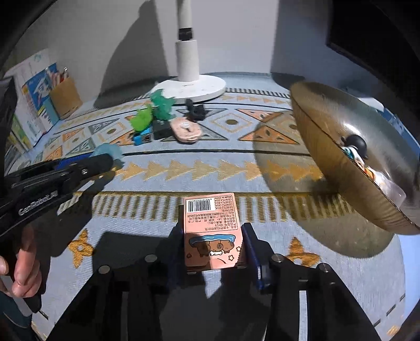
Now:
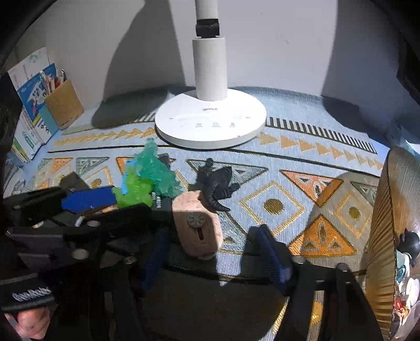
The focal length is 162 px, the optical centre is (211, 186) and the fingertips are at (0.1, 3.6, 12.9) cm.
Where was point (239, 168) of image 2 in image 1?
[208, 109]
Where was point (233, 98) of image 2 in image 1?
[203, 78]
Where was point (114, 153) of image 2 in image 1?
[122, 115]
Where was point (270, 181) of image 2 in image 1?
[229, 113]
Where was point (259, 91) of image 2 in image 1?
[223, 74]
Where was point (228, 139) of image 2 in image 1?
[200, 96]
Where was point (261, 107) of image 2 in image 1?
[223, 81]
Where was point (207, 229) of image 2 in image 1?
[192, 128]
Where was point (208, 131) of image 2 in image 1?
[188, 94]
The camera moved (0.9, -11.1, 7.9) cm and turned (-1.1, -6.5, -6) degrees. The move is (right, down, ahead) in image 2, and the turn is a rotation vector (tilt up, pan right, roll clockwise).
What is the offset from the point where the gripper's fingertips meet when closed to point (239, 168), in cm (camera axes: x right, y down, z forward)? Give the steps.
In image 1: (208, 109)
Lens distortion: too large to triangulate
Depth ~ 16.3 cm
Right of the camera = (x - centre x) * depth / focal length = (239 - 211) * 16.3 / 162 = 2.8 cm
Down from the camera = (y - centre y) * depth / focal length = (168 - 186) * 16.3 / 162 = -1.8 cm
Offset = (right, down, depth) - fingertips = (2.8, -1.8, 16.3) - (0.1, 3.6, 12.9) = (2.7, -5.4, 3.4) cm
Between the fingers? no
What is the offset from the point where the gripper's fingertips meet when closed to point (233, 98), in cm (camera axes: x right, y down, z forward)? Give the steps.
In image 1: (203, 78)
Lens distortion: too large to triangulate
Depth ~ 22.1 cm
Right of the camera ~ 3.4 cm
Down from the camera ~ -13.4 cm
Offset = (right, down, depth) - fingertips = (3.4, -13.4, 22.1) - (0.1, 3.6, 12.9) = (3.3, -17.0, 9.2) cm
Between the fingers? no
